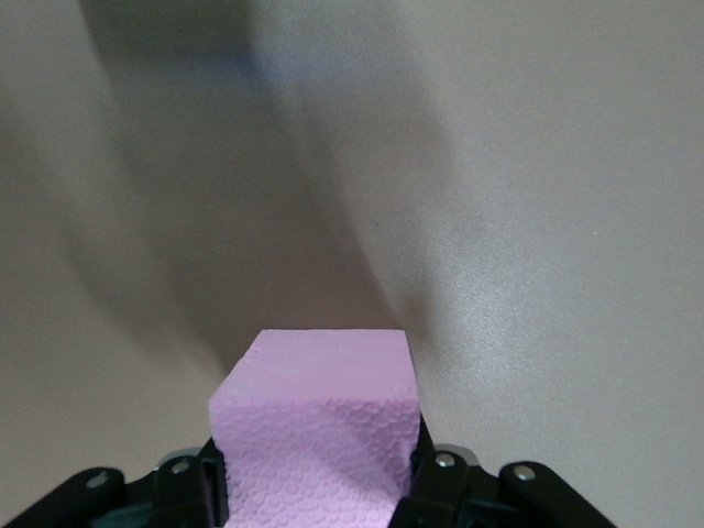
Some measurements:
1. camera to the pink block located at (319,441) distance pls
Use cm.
11.8 cm.
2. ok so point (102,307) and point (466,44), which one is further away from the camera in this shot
Point (102,307).
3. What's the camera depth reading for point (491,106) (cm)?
15.9 cm.
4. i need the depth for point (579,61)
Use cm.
15.4 cm.
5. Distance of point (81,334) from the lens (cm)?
18.3 cm.
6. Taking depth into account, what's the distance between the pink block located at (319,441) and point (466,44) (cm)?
14.5 cm.
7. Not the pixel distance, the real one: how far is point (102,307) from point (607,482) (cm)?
23.1 cm.
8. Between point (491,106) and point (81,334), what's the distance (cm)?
19.3 cm.
